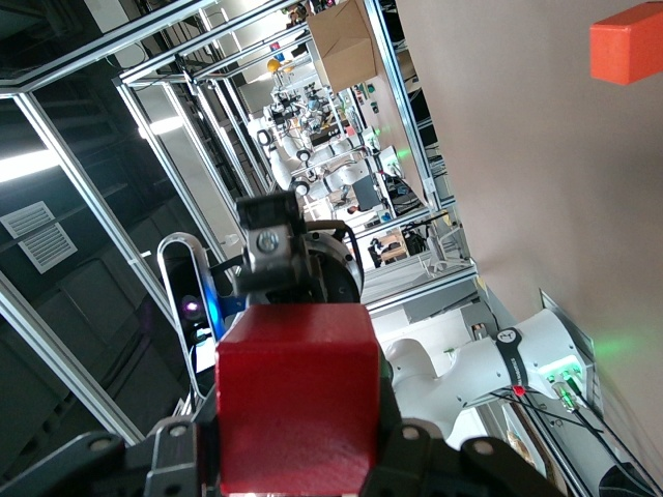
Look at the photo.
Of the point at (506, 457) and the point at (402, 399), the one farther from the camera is the point at (402, 399).
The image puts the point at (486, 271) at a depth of 55.0 in.
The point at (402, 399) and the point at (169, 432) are 29.1 in apart.
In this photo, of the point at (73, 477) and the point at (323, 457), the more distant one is the point at (323, 457).
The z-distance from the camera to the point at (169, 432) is 4.5 in.
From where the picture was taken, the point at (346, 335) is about 5.0 in away.
